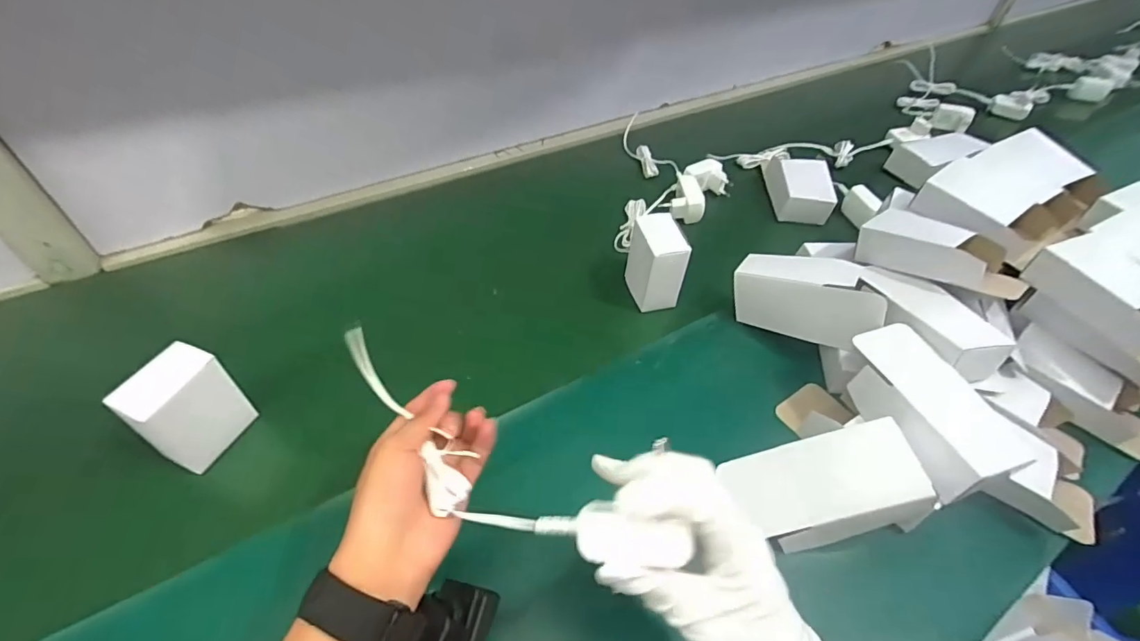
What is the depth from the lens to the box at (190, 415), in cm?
41.4
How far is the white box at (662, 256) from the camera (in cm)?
56.8
